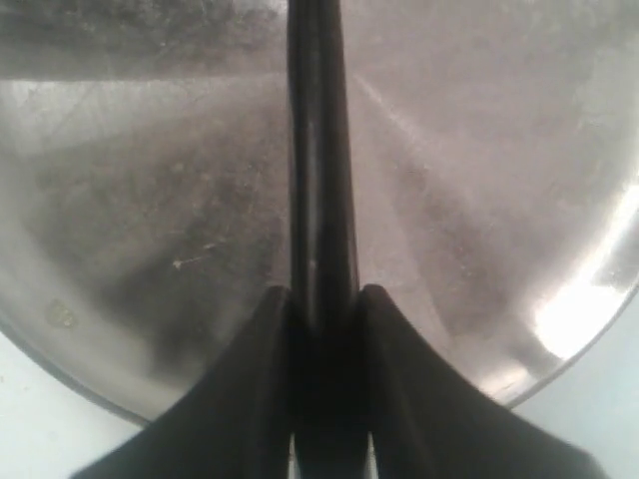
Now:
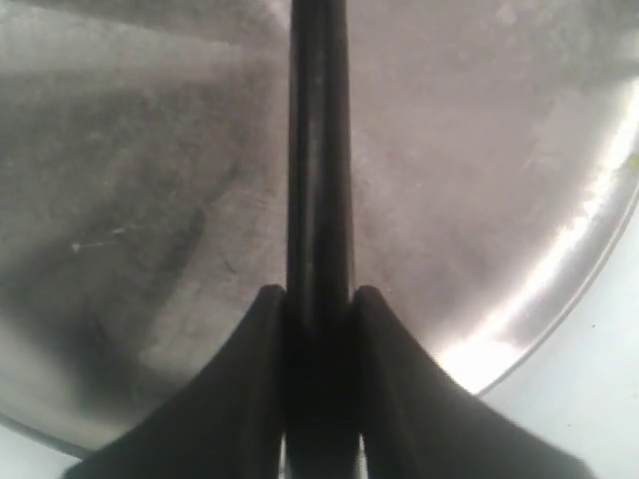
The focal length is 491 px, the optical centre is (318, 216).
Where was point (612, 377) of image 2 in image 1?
out of view
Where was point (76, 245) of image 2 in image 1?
[177, 263]
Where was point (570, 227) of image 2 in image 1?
[635, 181]
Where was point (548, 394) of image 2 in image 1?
out of view
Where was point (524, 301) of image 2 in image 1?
[602, 263]
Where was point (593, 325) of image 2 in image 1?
out of view
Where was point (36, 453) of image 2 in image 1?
hidden
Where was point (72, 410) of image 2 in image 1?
hidden
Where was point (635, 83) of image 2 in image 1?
out of view
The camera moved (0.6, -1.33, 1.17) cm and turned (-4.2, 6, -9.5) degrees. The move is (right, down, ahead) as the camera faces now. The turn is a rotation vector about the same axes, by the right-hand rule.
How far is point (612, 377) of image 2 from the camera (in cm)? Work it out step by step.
Match in image 1: out of view, so can't triangulate
Estimated depth ≈ 21.4 cm
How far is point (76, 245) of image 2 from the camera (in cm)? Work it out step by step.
Match in image 1: (177, 263)
Lens distortion: small
Without the rotation = (177, 263) rotated by (4.2, -6, 9.5) degrees = (117, 199)
Parallax in y = 199 - 245 = -46 px
Pixels from centre = 199 - 216 = -17 px
Depth = (focal length × move down - pixels from centre × move ahead) / parallax = (491 × (-1.33) - (-17) × 1.17) / (-46) = (-653.03 - (-19.89)) / (-46) = -633.14 / (-46) = 13.8 cm
